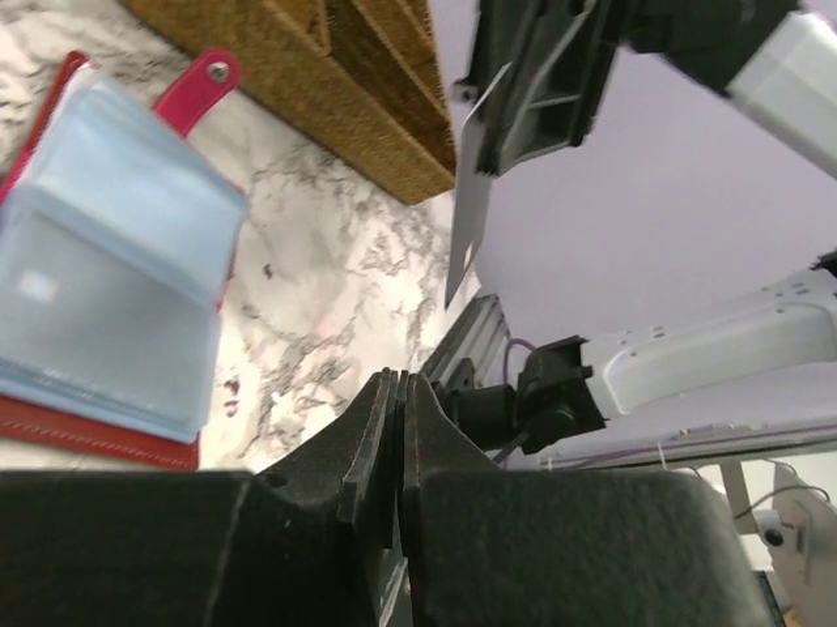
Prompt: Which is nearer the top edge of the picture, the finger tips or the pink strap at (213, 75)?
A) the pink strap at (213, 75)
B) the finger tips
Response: A)

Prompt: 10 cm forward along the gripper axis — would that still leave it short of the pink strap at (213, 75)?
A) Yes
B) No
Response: A)

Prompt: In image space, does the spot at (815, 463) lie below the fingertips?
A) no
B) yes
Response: B)

